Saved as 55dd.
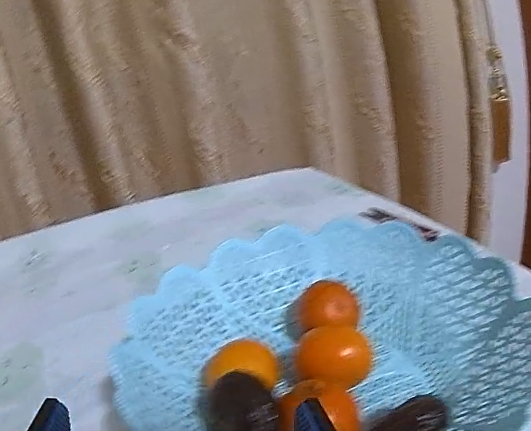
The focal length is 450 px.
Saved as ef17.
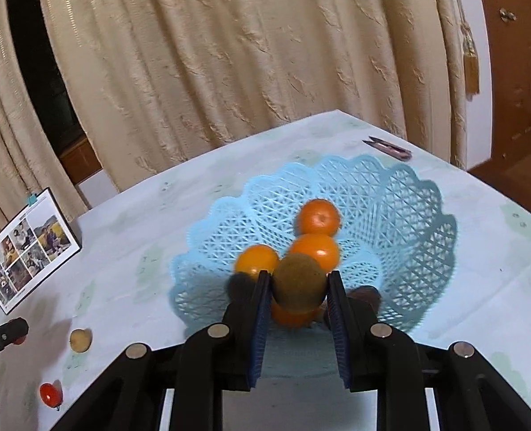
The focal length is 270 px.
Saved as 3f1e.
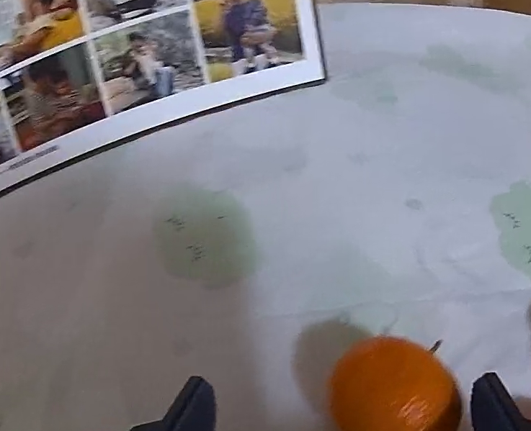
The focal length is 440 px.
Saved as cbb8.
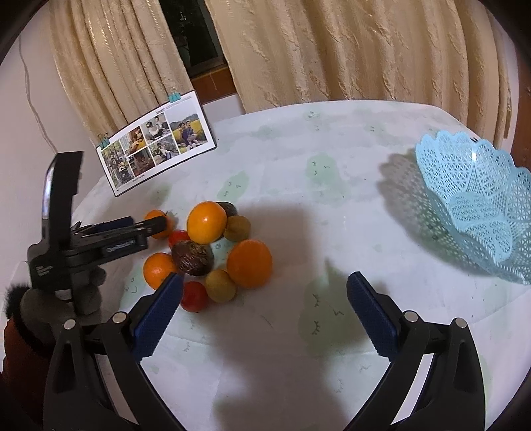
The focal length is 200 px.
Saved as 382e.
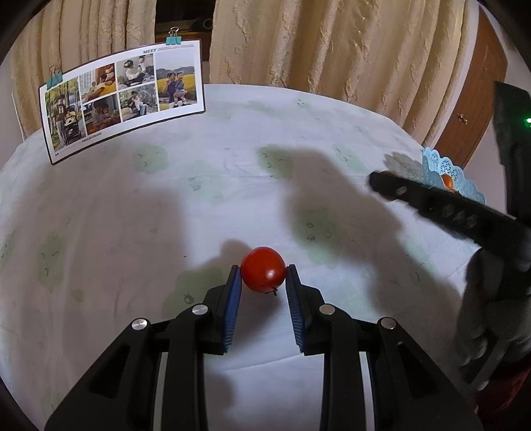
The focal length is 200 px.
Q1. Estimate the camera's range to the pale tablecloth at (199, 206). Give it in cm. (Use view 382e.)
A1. 17.7 cm

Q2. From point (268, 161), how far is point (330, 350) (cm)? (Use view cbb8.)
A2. 26.8 cm

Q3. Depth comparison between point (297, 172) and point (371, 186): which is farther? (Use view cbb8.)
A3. Point (297, 172)

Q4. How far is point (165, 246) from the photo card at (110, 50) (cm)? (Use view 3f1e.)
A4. 13.7 cm

